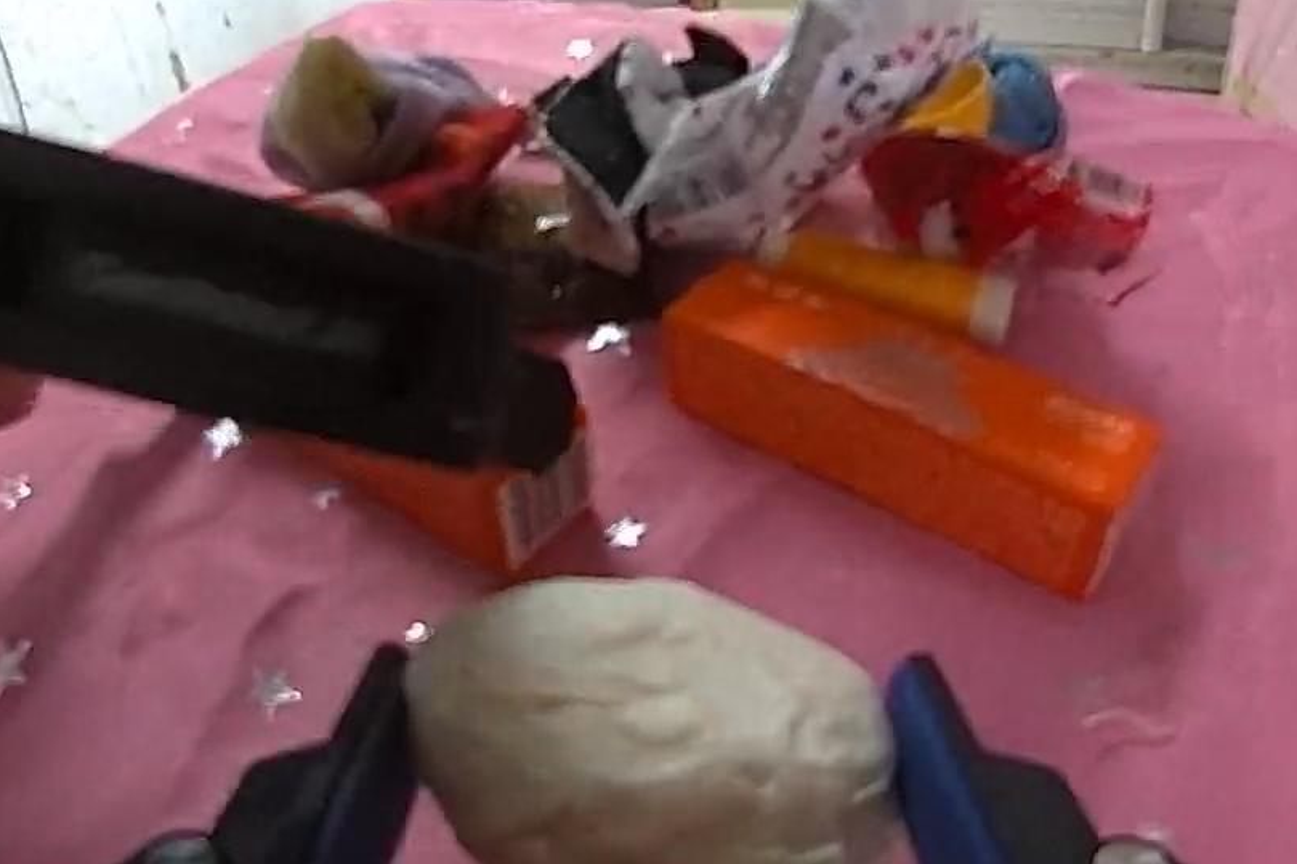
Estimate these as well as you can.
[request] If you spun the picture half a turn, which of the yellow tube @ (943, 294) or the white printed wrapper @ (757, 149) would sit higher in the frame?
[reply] The yellow tube.
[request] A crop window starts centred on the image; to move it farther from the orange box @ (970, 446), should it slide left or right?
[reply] Left.
